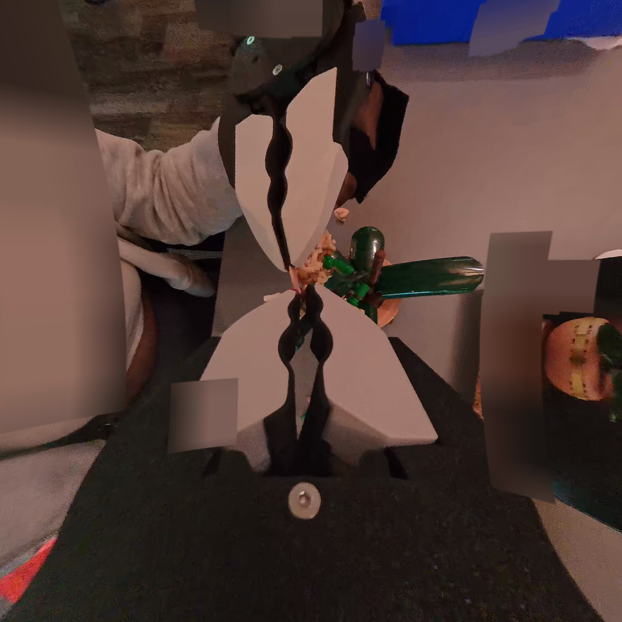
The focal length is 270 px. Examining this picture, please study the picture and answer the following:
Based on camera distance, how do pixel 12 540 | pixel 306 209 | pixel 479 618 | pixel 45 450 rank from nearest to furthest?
pixel 479 618
pixel 306 209
pixel 12 540
pixel 45 450

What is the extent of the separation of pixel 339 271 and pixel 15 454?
380mm

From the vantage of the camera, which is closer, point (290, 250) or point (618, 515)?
point (290, 250)

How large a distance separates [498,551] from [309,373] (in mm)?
306

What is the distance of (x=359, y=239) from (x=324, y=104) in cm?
14.6

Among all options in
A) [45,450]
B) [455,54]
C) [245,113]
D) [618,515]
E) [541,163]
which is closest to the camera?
[245,113]

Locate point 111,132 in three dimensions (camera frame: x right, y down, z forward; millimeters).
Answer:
(-958, -856, 1286)

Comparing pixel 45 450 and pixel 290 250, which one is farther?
pixel 45 450

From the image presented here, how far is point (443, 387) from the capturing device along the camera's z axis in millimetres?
76

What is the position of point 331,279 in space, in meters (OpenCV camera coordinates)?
(0.011, -0.018, 0.156)

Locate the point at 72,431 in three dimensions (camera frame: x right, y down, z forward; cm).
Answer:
(-27.4, 13.8, 30.5)

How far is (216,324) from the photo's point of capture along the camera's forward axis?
367 mm

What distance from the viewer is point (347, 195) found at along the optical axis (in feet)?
0.513

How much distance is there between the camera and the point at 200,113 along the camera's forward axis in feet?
3.996

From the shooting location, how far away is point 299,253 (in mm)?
125

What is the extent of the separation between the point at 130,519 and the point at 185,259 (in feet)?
1.484

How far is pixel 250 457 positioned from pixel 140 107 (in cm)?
175.7

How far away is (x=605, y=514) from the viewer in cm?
18.7

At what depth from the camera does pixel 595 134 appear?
12.80 inches

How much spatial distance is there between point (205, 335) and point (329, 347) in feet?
1.440

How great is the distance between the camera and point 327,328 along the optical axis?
98 millimetres

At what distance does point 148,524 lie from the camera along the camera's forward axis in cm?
4.5
